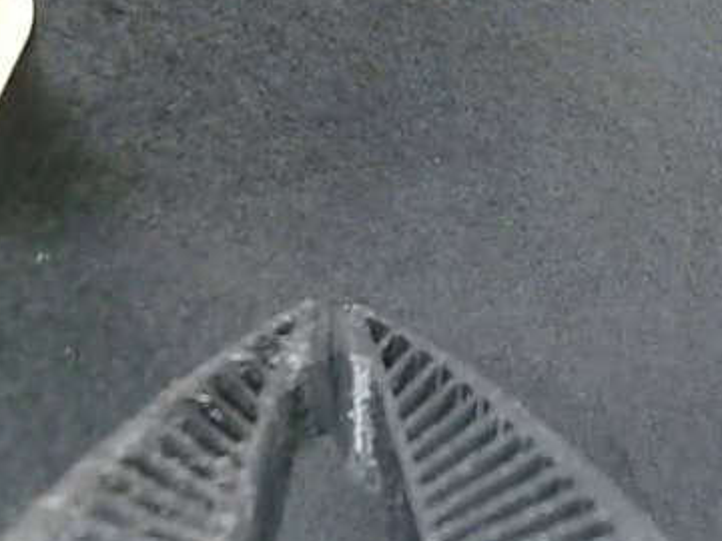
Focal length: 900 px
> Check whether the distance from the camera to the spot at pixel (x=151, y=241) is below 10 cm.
No
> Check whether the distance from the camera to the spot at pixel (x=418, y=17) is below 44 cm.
Yes
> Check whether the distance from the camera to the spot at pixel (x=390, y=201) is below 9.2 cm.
No
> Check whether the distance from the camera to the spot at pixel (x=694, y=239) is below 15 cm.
No
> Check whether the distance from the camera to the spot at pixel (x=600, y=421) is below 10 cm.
No
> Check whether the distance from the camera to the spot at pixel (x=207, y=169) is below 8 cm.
No
